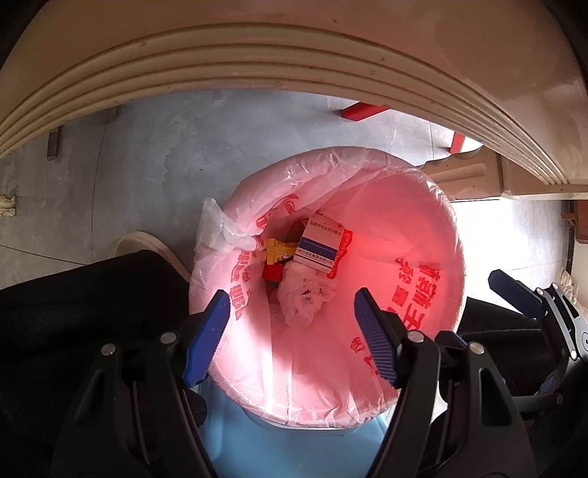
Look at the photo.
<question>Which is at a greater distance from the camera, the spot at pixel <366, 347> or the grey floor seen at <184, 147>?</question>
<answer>the grey floor seen at <184, 147></answer>
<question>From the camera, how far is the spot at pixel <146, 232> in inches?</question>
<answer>roughly 15.0 inches</answer>
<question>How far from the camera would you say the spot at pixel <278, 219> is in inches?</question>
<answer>roughly 12.1 inches</answer>
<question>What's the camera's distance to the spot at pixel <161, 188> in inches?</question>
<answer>roughly 15.0 inches</answer>
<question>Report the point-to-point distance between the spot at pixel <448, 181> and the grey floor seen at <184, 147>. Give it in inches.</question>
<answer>roughly 18.3 inches</answer>
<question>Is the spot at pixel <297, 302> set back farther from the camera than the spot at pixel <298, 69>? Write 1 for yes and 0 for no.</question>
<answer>1</answer>
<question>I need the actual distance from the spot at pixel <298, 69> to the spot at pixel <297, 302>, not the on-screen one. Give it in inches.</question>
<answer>roughly 13.2 inches</answer>
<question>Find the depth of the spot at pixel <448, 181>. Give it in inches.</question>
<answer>roughly 10.7 inches</answer>
